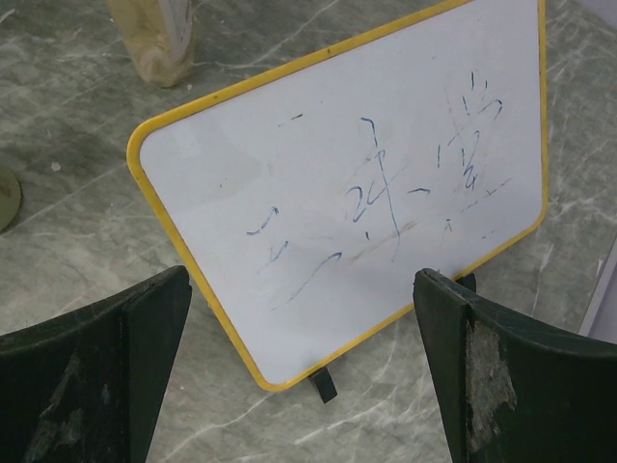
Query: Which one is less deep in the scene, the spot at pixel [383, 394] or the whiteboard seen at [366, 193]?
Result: The whiteboard seen at [366, 193].
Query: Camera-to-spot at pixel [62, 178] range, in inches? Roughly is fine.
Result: 12in.
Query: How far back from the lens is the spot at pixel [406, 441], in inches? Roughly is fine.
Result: 13in.
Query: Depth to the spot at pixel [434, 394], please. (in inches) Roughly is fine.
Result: 13in.
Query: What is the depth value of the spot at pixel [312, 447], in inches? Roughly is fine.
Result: 12in.
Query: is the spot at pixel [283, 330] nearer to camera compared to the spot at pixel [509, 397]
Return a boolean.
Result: False
